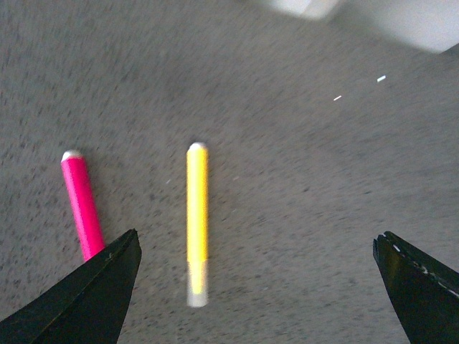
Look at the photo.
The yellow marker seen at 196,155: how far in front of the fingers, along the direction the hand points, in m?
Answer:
0.139 meters
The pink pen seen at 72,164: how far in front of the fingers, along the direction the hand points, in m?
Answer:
0.119 meters
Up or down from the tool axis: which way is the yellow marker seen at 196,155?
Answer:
down
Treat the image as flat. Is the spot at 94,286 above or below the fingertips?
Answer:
below
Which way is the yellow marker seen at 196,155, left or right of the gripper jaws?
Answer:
left
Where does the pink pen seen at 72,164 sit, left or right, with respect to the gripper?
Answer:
left
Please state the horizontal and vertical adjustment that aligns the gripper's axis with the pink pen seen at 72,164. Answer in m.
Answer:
left 0.130 meters; down 0.033 meters
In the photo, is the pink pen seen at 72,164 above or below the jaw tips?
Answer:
above
